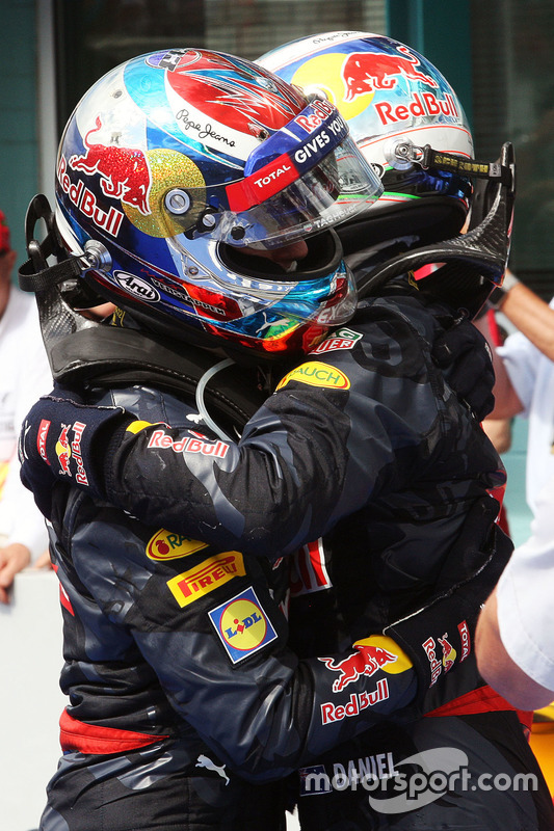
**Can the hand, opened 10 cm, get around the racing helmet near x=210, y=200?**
No.

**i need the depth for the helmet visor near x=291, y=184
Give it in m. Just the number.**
1.439

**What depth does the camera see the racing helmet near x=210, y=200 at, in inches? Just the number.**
56.1

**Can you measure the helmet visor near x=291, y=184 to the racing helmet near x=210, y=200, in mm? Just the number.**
79

